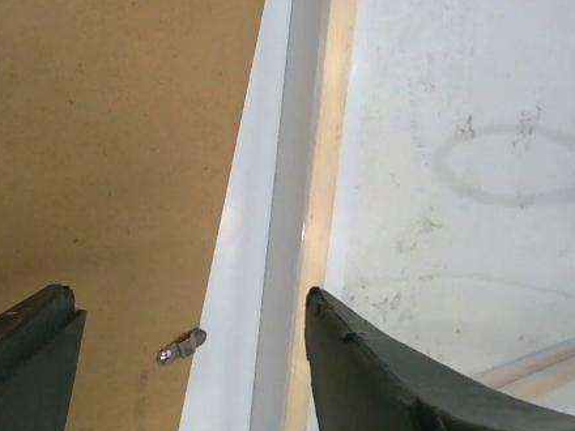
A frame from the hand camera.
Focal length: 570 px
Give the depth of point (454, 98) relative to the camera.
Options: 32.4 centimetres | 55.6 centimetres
32.4 centimetres

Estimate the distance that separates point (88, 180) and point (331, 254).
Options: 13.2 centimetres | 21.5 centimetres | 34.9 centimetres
13.2 centimetres

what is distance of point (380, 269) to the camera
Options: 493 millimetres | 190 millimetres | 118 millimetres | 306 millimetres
306 millimetres

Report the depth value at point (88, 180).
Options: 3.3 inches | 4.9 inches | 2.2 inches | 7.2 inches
7.2 inches

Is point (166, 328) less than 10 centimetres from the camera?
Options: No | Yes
No

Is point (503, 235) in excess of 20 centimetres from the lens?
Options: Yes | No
Yes

